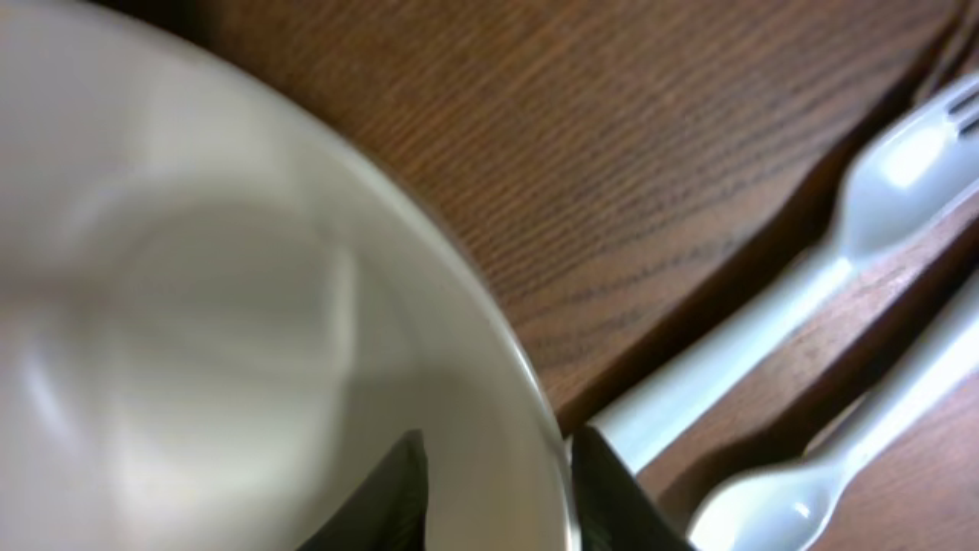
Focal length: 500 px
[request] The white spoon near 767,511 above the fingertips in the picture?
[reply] No.
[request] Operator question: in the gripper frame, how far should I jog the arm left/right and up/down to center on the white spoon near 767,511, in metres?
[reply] 0.079m to the right and 0.046m down.
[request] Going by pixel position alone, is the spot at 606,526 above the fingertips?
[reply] No.
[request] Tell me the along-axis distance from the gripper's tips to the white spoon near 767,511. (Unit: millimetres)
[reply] 26mm.
